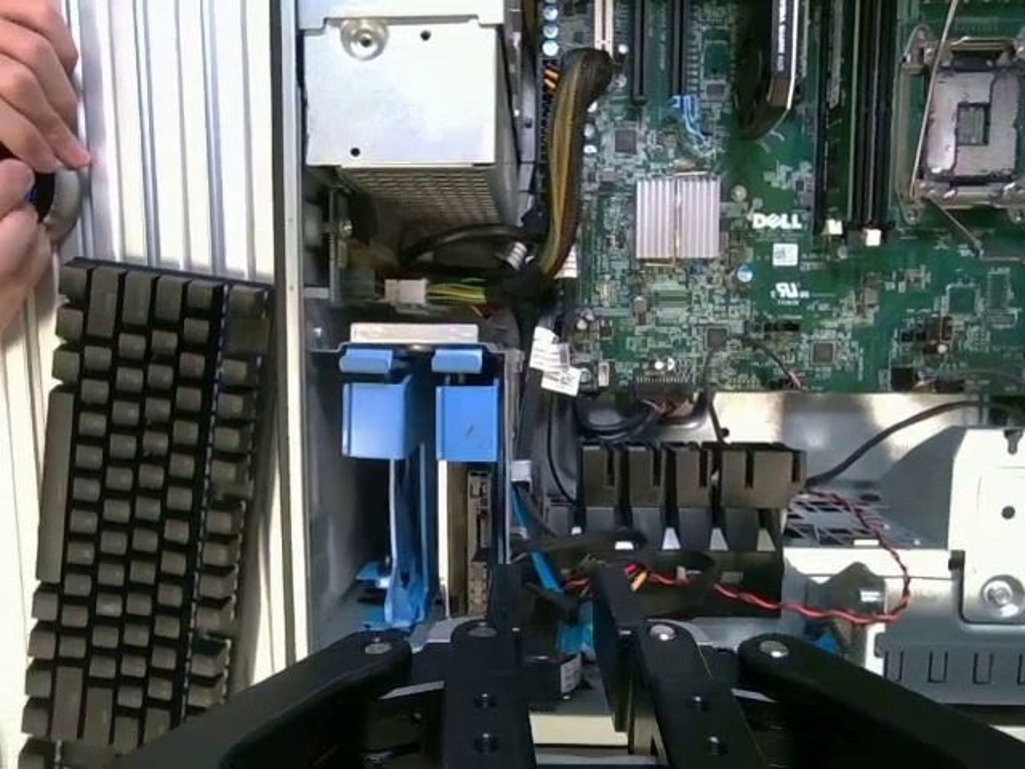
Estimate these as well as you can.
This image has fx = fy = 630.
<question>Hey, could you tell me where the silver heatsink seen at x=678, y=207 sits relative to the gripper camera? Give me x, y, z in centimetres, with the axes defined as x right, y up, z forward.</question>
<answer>(8.9, 9.9, 33.7)</answer>
